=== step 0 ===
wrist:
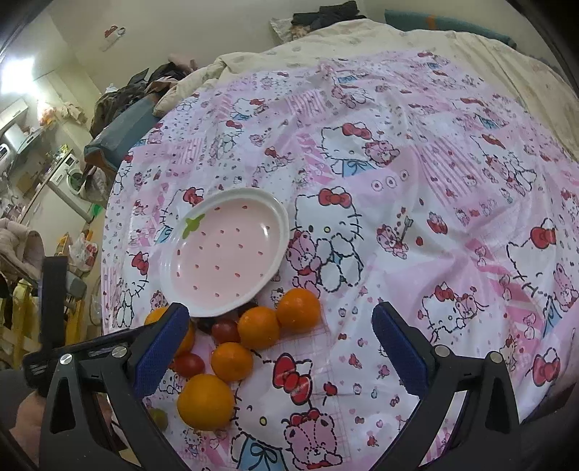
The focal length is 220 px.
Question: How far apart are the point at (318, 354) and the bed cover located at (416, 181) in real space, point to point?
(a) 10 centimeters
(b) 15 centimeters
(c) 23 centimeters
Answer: (c)

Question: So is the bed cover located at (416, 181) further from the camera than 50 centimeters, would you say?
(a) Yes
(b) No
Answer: (b)

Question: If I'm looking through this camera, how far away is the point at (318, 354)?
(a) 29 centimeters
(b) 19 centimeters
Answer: (b)

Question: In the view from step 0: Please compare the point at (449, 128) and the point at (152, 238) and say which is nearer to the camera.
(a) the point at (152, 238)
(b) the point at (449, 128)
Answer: (b)

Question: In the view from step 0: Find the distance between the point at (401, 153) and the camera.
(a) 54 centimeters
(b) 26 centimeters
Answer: (b)

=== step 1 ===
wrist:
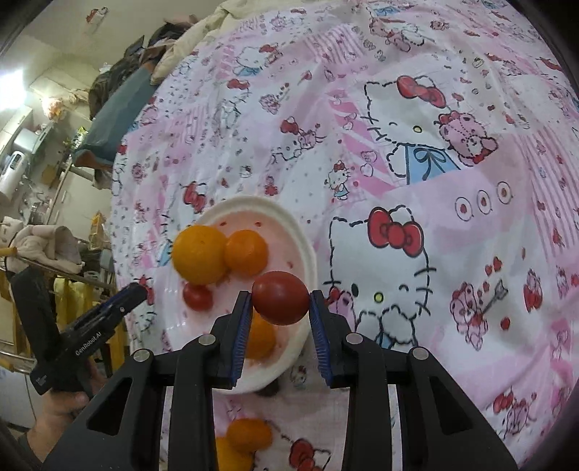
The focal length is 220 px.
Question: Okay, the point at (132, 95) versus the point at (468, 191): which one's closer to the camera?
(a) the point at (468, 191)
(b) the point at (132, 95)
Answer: (a)

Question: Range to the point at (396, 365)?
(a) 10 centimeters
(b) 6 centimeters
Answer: (b)

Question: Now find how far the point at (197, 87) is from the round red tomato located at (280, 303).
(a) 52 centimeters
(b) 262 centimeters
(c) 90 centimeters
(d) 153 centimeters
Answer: (a)

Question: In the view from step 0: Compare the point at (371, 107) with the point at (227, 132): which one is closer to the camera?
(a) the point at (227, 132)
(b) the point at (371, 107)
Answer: (b)

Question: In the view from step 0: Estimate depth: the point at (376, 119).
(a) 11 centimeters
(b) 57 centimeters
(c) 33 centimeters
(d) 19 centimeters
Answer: (c)

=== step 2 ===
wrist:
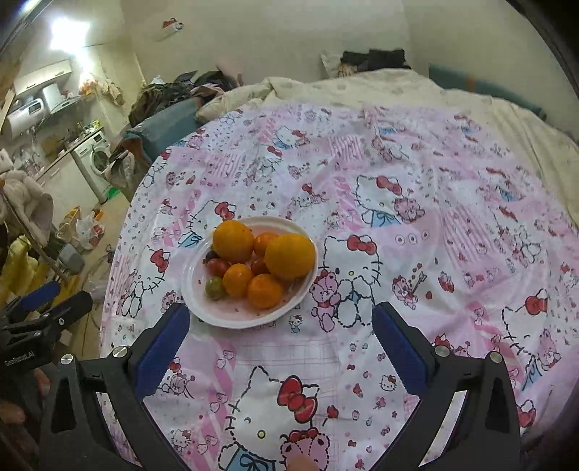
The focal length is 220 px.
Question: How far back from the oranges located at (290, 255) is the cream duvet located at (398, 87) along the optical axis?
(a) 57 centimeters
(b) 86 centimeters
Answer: (a)

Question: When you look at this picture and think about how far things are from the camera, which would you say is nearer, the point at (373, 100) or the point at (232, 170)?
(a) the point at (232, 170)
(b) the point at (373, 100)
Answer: (a)

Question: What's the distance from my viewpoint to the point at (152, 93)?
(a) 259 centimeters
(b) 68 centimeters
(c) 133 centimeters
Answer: (b)

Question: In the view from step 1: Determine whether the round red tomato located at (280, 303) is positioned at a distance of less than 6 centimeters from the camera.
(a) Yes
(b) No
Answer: (b)

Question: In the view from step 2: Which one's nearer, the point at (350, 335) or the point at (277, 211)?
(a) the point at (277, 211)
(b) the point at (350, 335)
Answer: (b)

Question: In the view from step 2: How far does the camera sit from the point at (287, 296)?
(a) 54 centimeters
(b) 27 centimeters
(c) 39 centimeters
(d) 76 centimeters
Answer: (b)

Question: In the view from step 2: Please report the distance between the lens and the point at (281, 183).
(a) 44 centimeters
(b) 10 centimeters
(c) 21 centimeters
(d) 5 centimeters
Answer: (a)

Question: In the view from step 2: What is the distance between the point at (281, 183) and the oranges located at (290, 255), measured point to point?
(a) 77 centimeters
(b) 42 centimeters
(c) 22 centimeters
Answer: (c)

